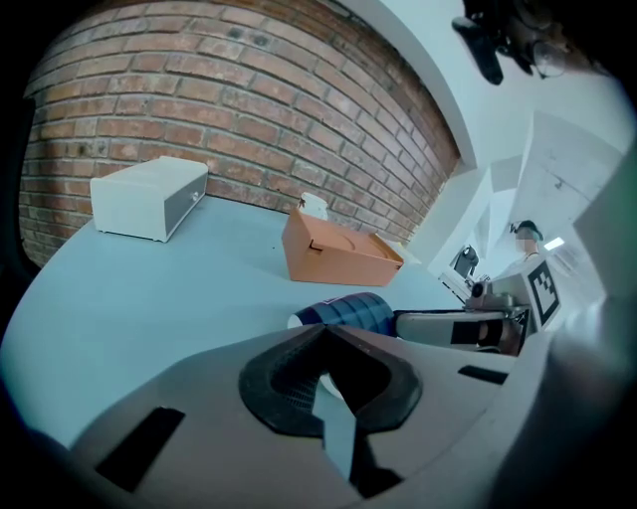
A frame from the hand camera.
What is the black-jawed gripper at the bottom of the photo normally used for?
Grasping and holding objects
Is it point x=421, y=138 or point x=447, y=274 that's farther from the camera?
point x=447, y=274
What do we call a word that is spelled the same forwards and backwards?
It is called a palindrome.
Range to the spot at pixel x=348, y=309? (Unit: cm) Number only.
12.9
Now find how far point x=357, y=330 is from point x=337, y=246. (Unit: cm) Number only.
15.7
Checking: how far is point x=284, y=193 from my camera right now? (Unit: cm) Number only.
43.5
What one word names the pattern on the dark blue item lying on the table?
Plaid
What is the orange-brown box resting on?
The orange-brown box is resting on the pale table.
